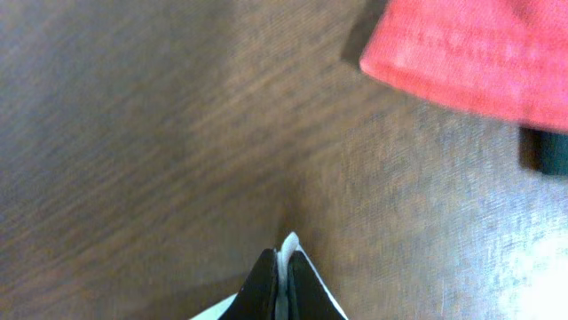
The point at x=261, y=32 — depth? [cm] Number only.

10.0

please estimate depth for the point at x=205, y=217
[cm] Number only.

10.7

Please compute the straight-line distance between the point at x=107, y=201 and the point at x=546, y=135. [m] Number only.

0.152

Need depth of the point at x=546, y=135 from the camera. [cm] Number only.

7.9

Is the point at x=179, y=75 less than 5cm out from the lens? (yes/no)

no

